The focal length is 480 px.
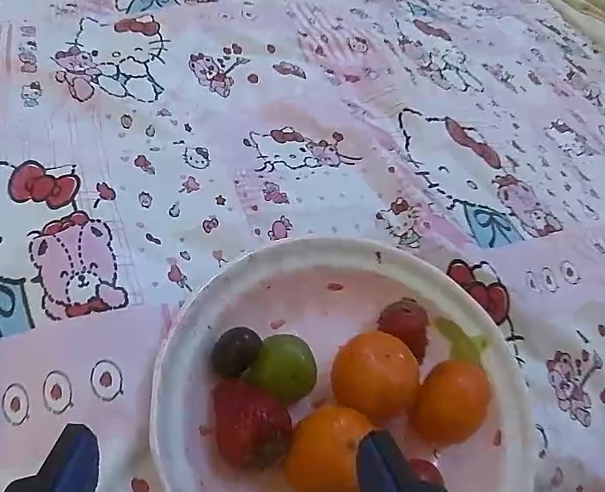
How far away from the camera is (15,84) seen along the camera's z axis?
0.288m

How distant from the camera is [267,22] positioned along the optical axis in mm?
429

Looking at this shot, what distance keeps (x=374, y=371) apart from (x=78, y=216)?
17.0cm

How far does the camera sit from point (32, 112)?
0.913 feet

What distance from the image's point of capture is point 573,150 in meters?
0.438

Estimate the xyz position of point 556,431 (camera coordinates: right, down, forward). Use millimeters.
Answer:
(158, 104, 244)

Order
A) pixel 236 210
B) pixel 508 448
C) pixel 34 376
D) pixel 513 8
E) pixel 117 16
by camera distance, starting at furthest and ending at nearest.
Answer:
pixel 513 8, pixel 117 16, pixel 236 210, pixel 508 448, pixel 34 376

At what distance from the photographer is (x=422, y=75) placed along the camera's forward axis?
0.434 m

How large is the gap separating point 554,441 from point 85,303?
268 mm

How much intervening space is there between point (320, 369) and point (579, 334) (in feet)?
0.627

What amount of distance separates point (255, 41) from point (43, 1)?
0.221 metres

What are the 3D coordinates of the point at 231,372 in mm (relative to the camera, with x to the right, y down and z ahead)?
(-32, 57, 209)

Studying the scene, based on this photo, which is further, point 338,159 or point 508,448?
point 338,159

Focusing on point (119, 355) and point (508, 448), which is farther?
point (508, 448)

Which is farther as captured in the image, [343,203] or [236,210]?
[343,203]

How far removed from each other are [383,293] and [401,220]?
0.055 metres

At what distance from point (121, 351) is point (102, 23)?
1.055ft

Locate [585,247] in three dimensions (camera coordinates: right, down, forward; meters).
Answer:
(0.229, -0.006, 0.338)

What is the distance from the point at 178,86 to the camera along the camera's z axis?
342mm

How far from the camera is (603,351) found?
29.3cm

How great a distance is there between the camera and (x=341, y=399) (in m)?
0.212

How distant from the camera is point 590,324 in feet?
0.980

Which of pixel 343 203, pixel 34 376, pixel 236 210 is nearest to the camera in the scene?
pixel 34 376
